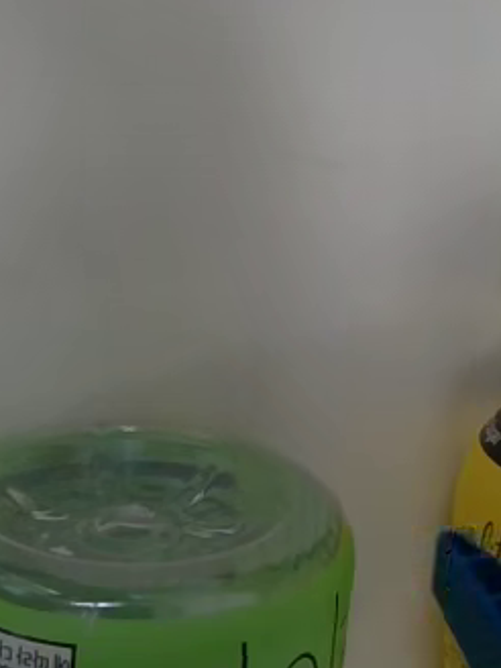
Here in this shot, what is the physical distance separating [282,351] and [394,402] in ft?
0.094

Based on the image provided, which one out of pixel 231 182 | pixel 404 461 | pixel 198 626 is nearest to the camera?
pixel 198 626

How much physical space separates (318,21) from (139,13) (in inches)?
1.28

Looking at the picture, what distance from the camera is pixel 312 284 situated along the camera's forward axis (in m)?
0.153

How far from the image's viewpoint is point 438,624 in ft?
0.611

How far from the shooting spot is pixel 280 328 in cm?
15.3

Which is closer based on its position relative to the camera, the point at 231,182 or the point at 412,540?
the point at 231,182

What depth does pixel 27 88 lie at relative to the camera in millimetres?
126

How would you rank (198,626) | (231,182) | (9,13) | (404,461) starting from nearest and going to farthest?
1. (198,626)
2. (9,13)
3. (231,182)
4. (404,461)

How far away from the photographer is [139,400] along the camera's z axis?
14.6 centimetres

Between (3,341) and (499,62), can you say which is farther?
(499,62)

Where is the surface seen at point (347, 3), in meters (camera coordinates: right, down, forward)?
(0.017, -0.059, 0.143)

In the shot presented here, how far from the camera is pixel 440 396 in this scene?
0.561 feet

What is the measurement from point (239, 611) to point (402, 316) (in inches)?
3.44

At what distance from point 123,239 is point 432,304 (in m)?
0.066

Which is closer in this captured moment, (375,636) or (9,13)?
(9,13)

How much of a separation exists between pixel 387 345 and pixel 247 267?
3.5 centimetres

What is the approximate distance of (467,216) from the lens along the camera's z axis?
0.163 meters

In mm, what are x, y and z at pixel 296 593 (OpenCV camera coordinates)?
(5, 31, 95)

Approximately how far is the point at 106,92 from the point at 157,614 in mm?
84

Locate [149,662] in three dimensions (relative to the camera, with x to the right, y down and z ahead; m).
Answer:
(-0.011, 0.036, 0.086)

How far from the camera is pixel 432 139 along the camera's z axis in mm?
156

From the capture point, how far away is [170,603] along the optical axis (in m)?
0.087
